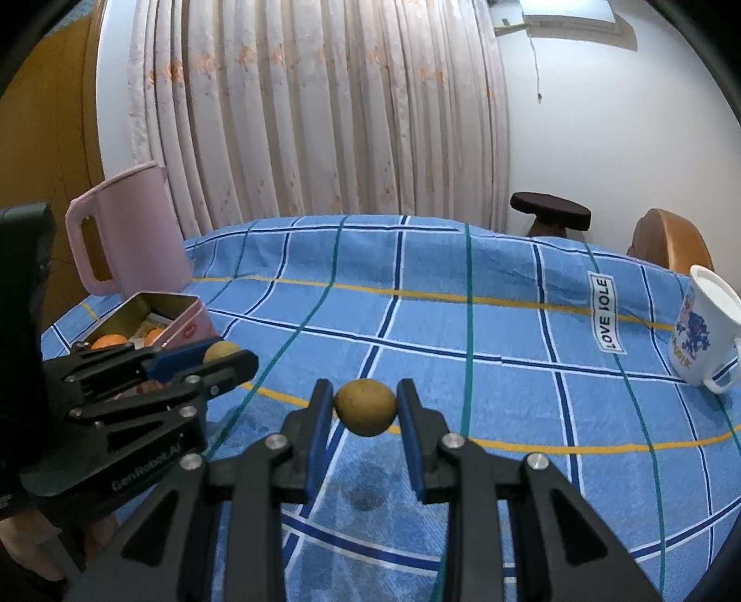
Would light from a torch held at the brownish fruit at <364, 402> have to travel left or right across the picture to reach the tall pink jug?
left

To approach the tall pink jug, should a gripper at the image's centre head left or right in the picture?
left

